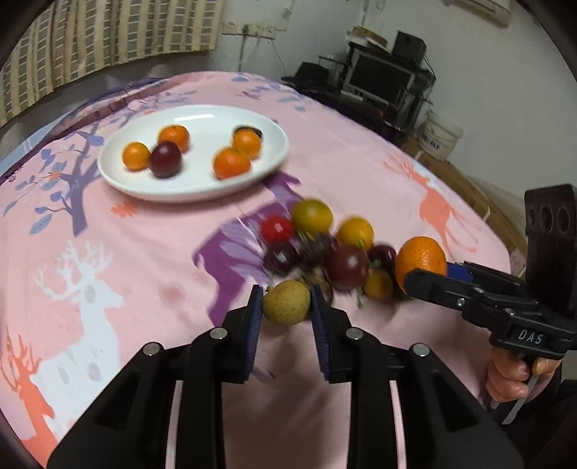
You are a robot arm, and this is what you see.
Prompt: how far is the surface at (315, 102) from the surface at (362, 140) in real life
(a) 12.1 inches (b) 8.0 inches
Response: b

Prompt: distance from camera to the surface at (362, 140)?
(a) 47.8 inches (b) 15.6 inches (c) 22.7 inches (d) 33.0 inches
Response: b

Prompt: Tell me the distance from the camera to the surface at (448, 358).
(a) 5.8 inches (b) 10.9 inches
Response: a

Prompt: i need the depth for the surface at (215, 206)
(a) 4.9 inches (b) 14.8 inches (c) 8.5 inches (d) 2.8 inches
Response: c

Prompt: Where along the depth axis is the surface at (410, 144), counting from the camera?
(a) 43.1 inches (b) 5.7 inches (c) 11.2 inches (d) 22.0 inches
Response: a

